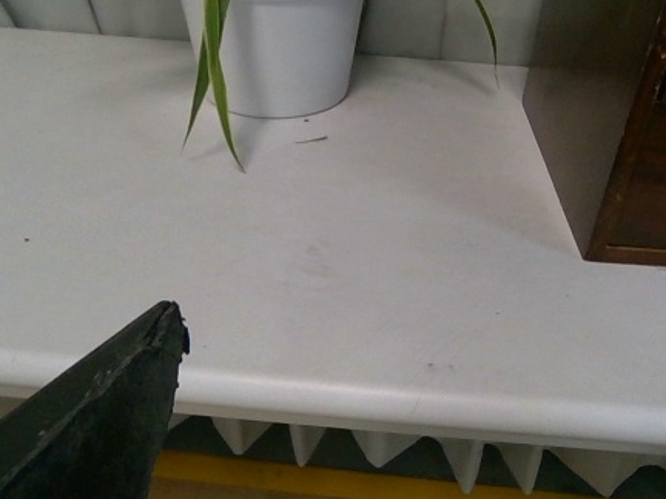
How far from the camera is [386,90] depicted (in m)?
0.62

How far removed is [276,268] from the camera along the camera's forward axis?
393 millimetres

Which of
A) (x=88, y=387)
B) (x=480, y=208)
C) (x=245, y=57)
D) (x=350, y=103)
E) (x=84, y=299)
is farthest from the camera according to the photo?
(x=350, y=103)

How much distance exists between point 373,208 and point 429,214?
4.1 cm

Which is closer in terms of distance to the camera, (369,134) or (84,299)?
(84,299)

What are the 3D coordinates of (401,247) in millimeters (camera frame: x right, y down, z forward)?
(46, -2, 412)

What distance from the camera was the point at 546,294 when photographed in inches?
14.66

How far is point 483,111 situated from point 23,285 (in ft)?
1.38

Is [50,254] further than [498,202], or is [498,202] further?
[498,202]

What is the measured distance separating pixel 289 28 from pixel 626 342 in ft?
1.14

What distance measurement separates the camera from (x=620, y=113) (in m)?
0.35

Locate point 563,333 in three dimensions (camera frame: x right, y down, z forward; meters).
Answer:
(0.131, 0.048, 0.345)

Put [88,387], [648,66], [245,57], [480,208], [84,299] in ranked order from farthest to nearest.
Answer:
[245,57] > [480,208] > [84,299] > [648,66] > [88,387]

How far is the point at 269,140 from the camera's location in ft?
1.74

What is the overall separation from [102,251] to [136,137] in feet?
0.52

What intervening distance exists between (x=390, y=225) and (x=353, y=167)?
0.09 meters

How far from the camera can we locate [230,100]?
554mm

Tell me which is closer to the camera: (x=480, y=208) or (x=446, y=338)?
(x=446, y=338)

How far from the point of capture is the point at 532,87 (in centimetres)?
56.3

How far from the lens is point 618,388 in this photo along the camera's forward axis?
0.31 metres

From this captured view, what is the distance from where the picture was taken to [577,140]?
42.3cm

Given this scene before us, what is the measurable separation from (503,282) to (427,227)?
7.3 cm

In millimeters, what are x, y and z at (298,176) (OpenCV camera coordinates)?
(-27, -58, 484)
